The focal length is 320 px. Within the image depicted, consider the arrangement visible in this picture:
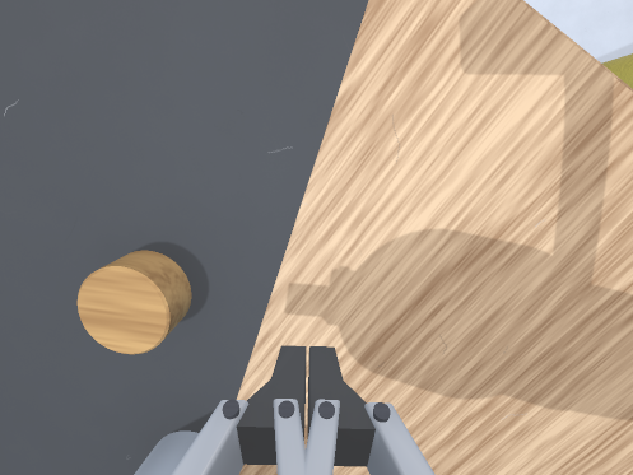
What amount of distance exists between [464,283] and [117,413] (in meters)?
0.199

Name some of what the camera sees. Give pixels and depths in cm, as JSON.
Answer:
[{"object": "cylinder", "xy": [134, 302], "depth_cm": 13.8}]

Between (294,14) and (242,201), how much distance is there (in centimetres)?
8.0

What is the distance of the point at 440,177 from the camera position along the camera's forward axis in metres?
0.136

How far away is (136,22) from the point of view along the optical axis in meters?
0.126

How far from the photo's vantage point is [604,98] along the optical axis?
123mm

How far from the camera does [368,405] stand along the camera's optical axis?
0.093 m

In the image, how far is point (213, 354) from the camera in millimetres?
170

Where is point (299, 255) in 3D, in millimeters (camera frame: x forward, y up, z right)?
(151, -8, -8)

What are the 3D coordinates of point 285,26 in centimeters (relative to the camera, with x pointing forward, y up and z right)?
(12.3, 8.5, -1.2)

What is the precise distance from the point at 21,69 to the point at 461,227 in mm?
207

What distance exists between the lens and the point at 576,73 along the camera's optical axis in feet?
0.398

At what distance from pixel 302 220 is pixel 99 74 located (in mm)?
109

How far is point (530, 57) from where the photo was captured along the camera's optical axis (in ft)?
0.396

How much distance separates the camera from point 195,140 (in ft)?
0.454
